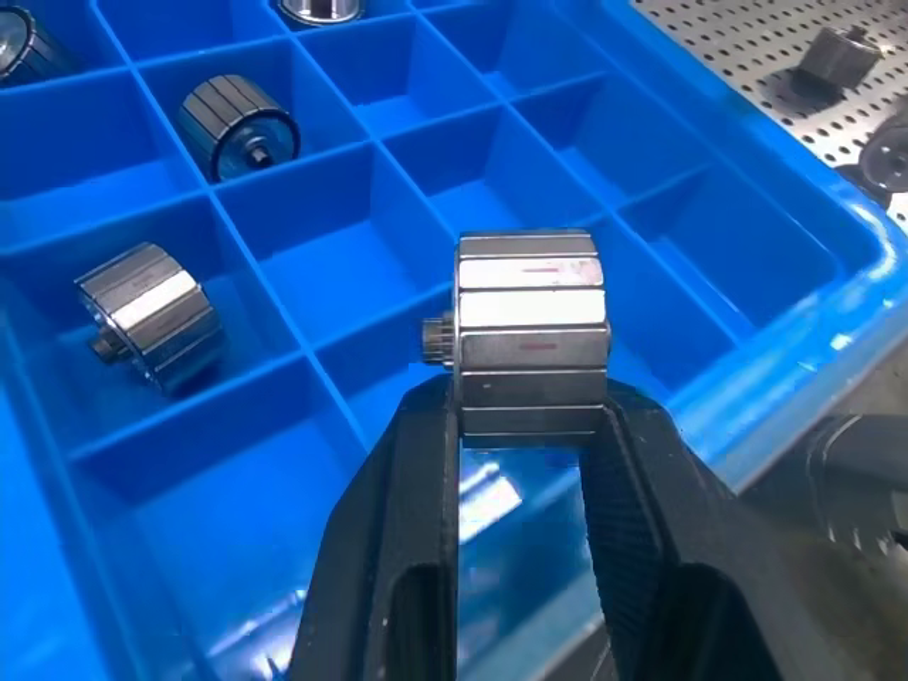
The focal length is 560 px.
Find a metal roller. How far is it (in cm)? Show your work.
Pixel: (525, 336)
Opposite edges: (513, 233), (520, 446)
Size in pixels = sqrt((520 - 513)^2 + (446 - 233)^2) = 213 px
Real size: about 3.5 cm
Distance = focal length * real size / size in pixels = 560 * 3.5 / 213 = 9.2 cm
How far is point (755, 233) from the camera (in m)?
0.183
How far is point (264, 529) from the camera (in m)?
0.137
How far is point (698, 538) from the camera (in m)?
0.060
